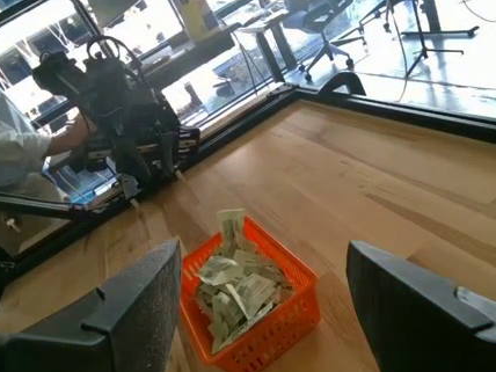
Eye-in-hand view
[request] I want to know how far the orange bin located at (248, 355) is from the camera. In cm, please.
[reply] About 30.6 cm.
[request] Give the vertical distance between the gripper's pointing direction and the orange bin in the hand-mounted camera view. In cm, please.
[reply] Down: 17.7 cm.
